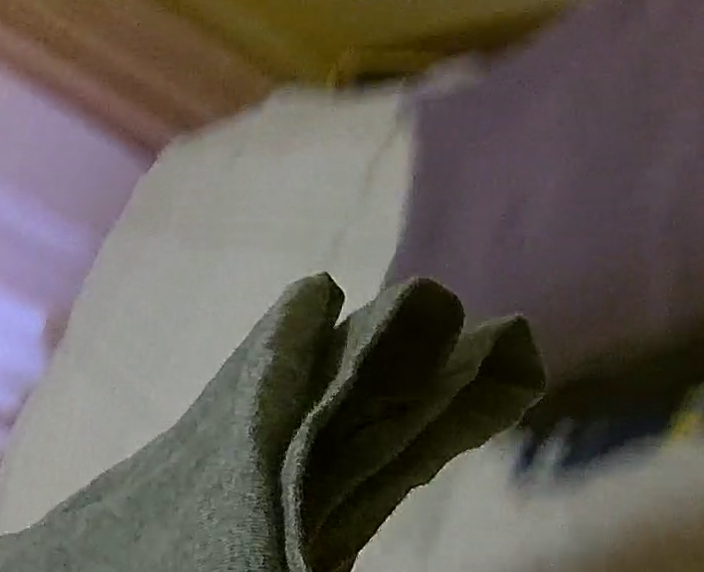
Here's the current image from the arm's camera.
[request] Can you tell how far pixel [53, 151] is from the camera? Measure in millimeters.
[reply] About 1550 millimeters.
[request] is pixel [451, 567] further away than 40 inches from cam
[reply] No.
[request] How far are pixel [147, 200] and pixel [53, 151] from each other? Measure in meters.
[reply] About 0.508 meters.
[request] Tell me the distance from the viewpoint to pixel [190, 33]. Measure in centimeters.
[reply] About 166.2 centimeters.
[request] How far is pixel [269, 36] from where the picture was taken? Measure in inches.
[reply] About 71.5 inches.
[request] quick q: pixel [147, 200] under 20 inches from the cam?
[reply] No.
